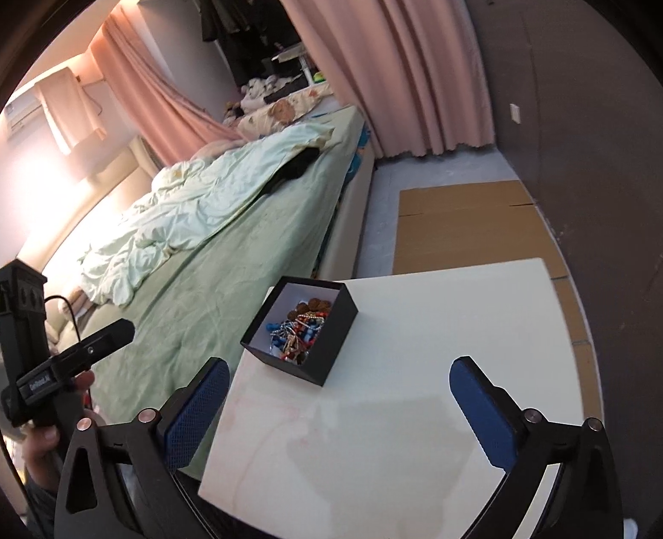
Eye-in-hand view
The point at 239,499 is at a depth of 20.4 centimetres.
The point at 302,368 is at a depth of 25.4 centimetres.
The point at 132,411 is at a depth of 36.1 centimetres.
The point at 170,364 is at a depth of 41.0 centimetres.
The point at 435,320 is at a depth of 29.3 centimetres.
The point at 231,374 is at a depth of 35.0 centimetres.
